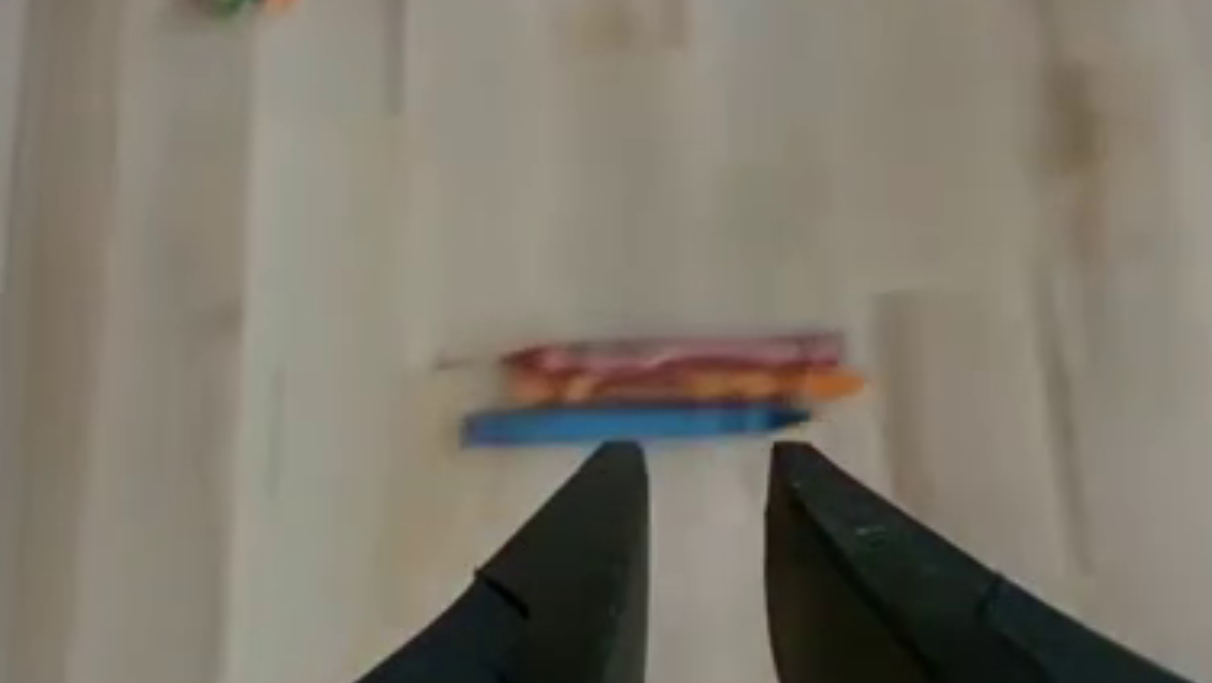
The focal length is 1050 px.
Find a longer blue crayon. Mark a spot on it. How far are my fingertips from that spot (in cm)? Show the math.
Where the fingertips would meet: pixel (726, 503), depth ≈ 10.9 cm
Longer blue crayon: pixel (520, 426), depth ≈ 27.8 cm
Ahead = object depth - fingertip depth = 27.8 - 10.9 = 16.9 cm
Right of the fingertips ≈ -3.8 cm
Down from the fingertips ≈ 0.9 cm
Total distance = sqrt(ahead^2 + right^2 + down^2) = sqrt(16.9^2 + (-3.8)^2 + 0.9^2) = 17.3 cm
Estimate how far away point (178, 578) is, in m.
0.284
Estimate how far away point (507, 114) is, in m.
0.308
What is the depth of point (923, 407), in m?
0.275
